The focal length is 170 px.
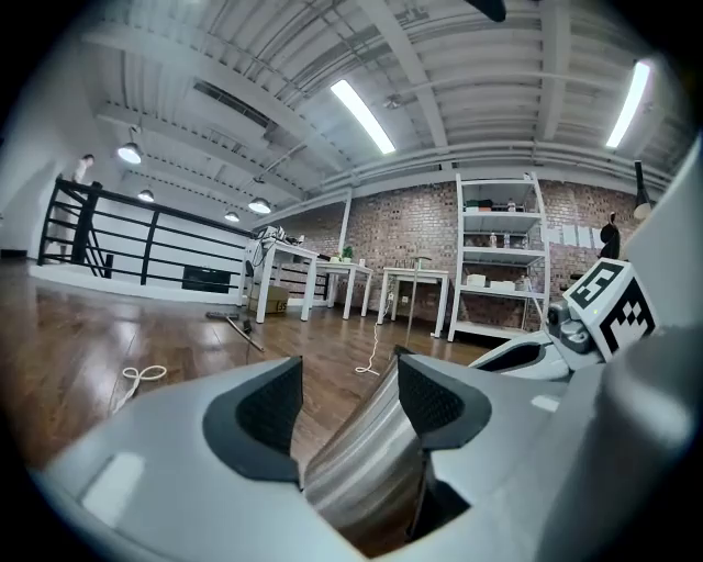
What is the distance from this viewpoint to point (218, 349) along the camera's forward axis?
2.256 feet

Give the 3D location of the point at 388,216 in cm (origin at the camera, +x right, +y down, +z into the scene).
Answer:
(68.7, -108.0, 287.2)

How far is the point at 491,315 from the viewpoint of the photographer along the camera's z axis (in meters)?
1.757

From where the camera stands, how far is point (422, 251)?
2456 mm

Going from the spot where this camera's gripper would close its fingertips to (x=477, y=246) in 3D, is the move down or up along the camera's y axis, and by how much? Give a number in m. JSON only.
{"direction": "up", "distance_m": 0.469}

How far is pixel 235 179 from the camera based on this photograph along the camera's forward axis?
3740 mm

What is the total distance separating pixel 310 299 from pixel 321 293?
1573 mm

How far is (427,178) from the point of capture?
2.500 meters

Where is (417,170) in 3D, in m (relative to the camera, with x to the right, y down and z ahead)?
(1.236, -1.935, 2.611)

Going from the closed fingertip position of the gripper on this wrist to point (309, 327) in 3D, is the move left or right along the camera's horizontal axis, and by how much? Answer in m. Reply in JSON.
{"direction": "left", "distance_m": 0.393}

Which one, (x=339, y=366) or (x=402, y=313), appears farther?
(x=402, y=313)

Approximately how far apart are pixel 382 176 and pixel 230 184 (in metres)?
4.473

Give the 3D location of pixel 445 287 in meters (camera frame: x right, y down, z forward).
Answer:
(1.060, 0.124, 1.698)

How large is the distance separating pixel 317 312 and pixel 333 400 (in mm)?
1864

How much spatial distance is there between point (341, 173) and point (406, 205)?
1.454 meters

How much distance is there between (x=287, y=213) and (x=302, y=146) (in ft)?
8.467

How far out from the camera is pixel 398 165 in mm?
2456

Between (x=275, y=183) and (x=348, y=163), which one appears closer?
(x=348, y=163)

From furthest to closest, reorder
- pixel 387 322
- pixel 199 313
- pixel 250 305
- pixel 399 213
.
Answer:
pixel 399 213
pixel 387 322
pixel 250 305
pixel 199 313

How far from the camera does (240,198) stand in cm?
447.5

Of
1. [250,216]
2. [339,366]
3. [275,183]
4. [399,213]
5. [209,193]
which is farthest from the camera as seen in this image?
[250,216]

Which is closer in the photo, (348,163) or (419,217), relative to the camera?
(419,217)

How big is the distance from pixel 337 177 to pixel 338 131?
917 millimetres

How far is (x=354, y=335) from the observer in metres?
1.452

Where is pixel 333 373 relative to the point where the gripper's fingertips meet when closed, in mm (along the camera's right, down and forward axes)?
(-91, 425, 627)

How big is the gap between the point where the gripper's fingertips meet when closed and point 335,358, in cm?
92.0

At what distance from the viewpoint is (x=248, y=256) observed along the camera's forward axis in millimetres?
1453
